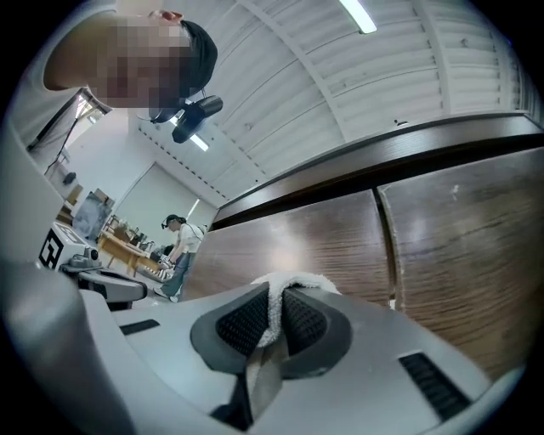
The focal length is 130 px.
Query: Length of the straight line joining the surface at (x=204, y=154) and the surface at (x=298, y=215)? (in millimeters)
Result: Roughly 3685 millimeters.
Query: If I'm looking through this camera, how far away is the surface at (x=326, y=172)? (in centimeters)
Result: That's 16.7 centimeters.
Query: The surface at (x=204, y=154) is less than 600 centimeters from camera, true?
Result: Yep
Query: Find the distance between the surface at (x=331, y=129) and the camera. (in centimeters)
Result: It's about 185.7 centimeters away.
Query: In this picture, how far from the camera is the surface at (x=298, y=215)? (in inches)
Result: The surface at (x=298, y=215) sits about 6.4 inches away.
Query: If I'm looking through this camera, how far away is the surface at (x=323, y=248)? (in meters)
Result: It's 0.120 meters away.
